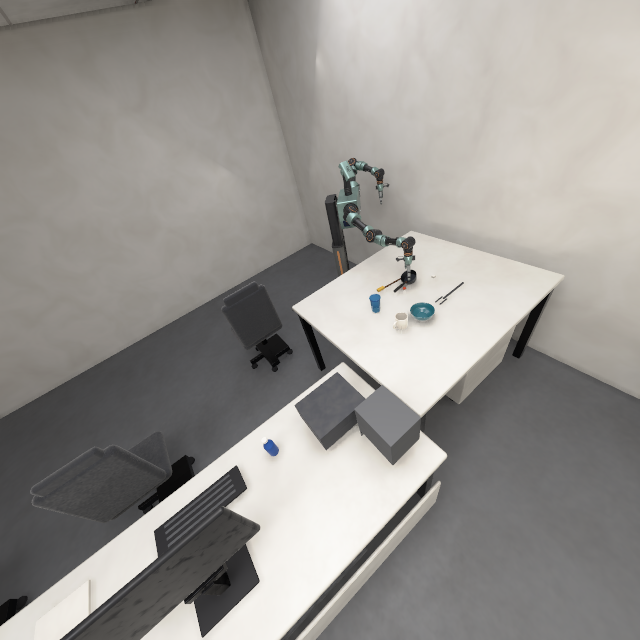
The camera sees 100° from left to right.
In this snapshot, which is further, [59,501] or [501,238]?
[501,238]

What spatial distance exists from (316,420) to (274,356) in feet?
5.264

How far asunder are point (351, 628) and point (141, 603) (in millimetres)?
1263

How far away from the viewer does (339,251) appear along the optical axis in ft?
8.398

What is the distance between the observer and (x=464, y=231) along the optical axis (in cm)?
230.1

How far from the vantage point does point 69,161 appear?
103.89 inches

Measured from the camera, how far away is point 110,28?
241.0 centimetres

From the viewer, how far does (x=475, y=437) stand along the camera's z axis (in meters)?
1.985

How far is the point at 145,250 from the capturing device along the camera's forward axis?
11.021ft

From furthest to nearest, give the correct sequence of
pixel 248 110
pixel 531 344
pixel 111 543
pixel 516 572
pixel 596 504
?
pixel 248 110 > pixel 531 344 > pixel 596 504 > pixel 516 572 > pixel 111 543

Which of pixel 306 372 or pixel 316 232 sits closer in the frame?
pixel 306 372

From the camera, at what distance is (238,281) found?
429.9 centimetres

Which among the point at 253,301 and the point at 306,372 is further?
the point at 306,372

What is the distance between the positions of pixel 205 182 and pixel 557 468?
440.1cm

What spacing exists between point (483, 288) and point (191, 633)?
7.538ft

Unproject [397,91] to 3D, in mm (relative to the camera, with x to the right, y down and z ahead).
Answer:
(614, -1810, 2105)

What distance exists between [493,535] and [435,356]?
45.32 inches

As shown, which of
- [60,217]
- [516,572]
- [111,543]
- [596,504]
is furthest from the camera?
[60,217]

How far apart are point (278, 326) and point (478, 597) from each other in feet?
7.297

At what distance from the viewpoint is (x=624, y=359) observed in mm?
1865

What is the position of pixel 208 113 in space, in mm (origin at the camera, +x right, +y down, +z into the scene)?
(-1299, -2405, 3094)

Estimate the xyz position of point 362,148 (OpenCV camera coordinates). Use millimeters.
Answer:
(431, -1740, 2695)

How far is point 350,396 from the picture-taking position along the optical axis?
1377mm
